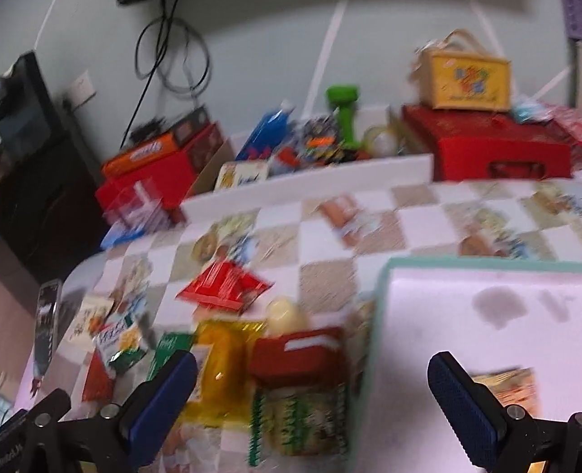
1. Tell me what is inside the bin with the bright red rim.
The bin's rim is pale green, not red, and a small packet is visible inside it.
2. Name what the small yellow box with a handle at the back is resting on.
a red case
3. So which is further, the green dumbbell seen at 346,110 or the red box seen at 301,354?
green dumbbell
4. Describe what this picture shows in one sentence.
A gripper's two dark jaws reach over a checked surface scattered with small colourful packets beside a white bin with a pale green rim, with boxes and other items along a ledge at the back.
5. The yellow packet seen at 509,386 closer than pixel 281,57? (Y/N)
Y
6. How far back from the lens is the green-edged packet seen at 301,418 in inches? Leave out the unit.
6.5
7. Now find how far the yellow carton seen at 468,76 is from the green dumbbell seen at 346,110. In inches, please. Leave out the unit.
11.5
